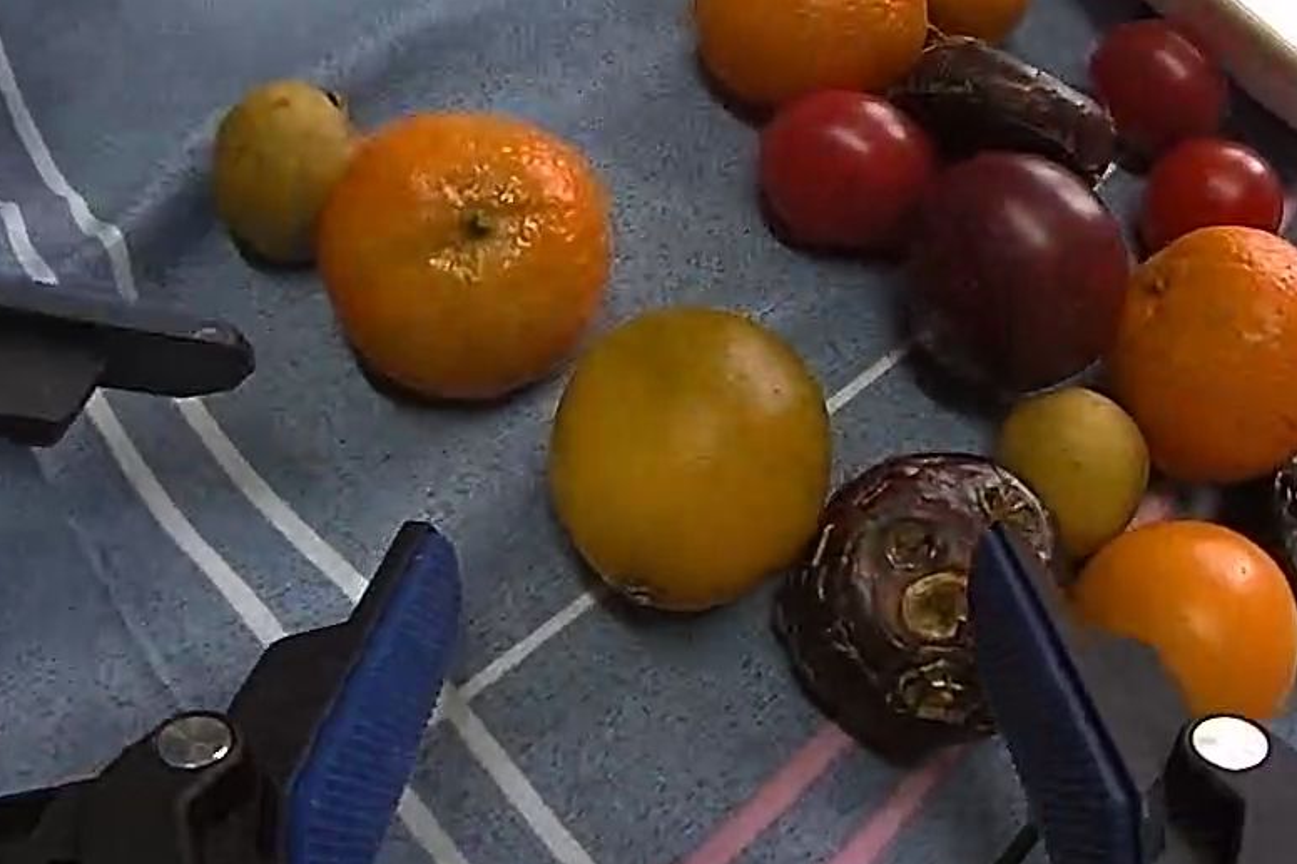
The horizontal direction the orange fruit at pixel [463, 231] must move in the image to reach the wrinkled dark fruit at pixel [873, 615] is right.
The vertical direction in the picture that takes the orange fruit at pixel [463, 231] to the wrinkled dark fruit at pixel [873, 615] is down.
